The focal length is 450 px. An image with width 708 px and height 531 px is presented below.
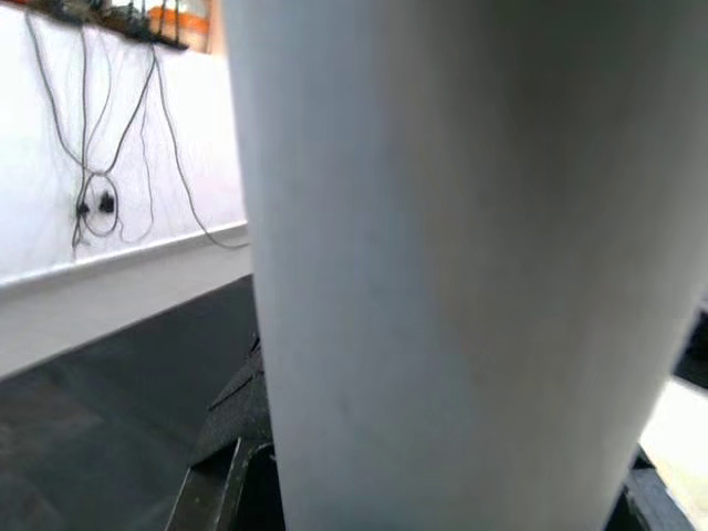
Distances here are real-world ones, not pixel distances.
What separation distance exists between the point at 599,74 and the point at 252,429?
0.062 metres

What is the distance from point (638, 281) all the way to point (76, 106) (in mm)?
1452

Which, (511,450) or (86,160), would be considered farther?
(86,160)

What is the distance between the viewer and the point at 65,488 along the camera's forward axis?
0.247m

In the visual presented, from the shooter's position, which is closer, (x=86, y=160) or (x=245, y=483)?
(x=245, y=483)

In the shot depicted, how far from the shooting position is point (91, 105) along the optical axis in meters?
1.229

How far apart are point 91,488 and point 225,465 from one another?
247mm

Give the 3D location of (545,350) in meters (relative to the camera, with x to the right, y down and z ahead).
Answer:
(0.020, 0.010, 0.048)

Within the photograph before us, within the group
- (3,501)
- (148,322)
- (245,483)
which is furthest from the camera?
(148,322)

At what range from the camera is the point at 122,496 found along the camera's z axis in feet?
0.828

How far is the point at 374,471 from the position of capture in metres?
0.057

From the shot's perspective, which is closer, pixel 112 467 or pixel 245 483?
pixel 245 483

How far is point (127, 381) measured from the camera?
325 millimetres

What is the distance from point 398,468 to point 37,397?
0.323 metres

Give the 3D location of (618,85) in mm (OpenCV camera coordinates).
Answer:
(23, -15, 39)

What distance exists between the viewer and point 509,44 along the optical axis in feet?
0.123

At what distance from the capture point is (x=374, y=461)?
5.6 centimetres

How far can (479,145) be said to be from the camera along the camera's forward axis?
0.041 m

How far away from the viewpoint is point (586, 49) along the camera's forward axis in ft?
0.123

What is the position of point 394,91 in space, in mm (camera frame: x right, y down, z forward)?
(3, -15, 40)

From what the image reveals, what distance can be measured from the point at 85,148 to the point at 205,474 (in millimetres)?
1456

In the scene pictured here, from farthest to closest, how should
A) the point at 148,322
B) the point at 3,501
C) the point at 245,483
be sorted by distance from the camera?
the point at 148,322
the point at 3,501
the point at 245,483
